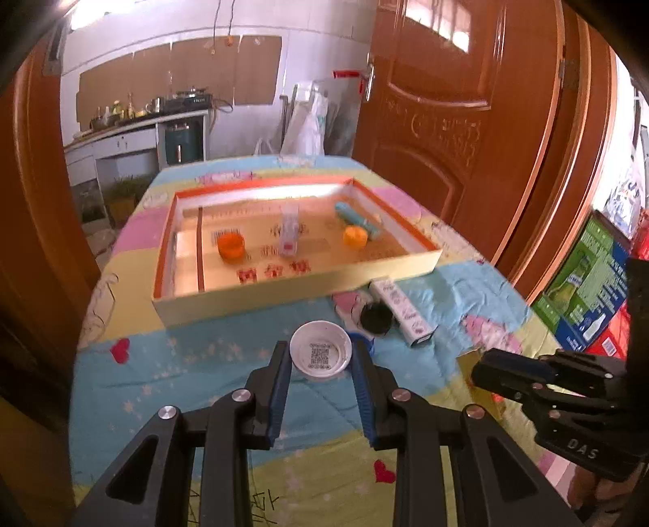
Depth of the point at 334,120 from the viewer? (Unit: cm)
145.8 centimeters or so.

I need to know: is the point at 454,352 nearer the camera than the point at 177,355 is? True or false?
False

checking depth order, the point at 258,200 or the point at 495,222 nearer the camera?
The point at 258,200, I think.

